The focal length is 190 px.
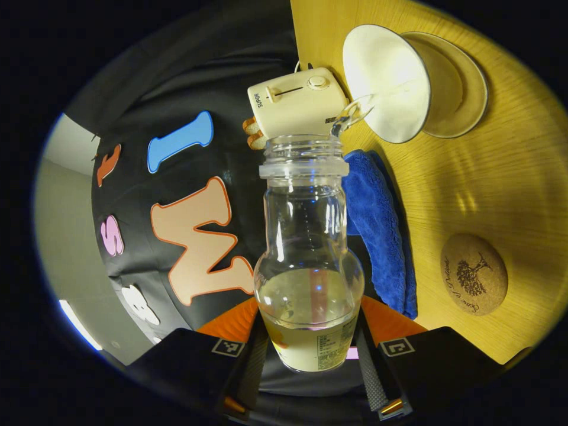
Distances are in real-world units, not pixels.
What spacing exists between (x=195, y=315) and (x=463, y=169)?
2.835ft

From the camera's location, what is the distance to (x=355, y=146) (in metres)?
0.381

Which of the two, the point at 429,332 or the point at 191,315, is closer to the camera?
the point at 429,332

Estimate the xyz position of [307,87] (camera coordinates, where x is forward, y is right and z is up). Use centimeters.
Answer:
(27.7, 3.3, 26.2)

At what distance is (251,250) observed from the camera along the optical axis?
22.23 inches

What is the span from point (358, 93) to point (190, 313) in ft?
2.835

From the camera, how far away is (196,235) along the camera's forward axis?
0.568 metres

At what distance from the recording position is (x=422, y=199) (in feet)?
0.629

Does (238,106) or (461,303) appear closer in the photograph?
(461,303)

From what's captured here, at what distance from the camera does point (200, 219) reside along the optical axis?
572 millimetres

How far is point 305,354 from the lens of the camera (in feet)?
0.288

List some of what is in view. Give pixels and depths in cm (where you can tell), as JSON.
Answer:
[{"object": "bottle", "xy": [308, 236], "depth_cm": 8.8}, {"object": "cork coaster", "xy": [474, 273]}, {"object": "cup", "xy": [390, 83]}]

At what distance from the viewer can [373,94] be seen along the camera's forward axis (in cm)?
11.5

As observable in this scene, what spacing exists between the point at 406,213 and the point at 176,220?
650 mm

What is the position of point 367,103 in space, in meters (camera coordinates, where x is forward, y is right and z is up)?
(0.127, 0.068, 0.110)

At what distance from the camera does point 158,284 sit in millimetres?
606

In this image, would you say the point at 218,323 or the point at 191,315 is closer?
the point at 218,323

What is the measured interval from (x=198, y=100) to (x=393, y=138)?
776 mm
